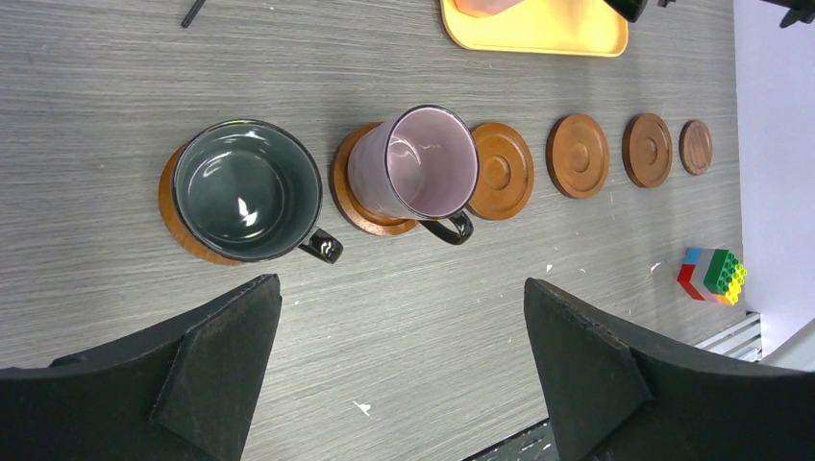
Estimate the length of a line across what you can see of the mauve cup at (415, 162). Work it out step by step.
Real size ~ 11.1 cm
Endpoints: (348, 162), (478, 162)
Size in the image = 478 - 348 = 130 px
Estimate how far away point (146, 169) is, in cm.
31.3
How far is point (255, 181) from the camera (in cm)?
33.5
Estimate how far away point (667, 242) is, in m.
0.650
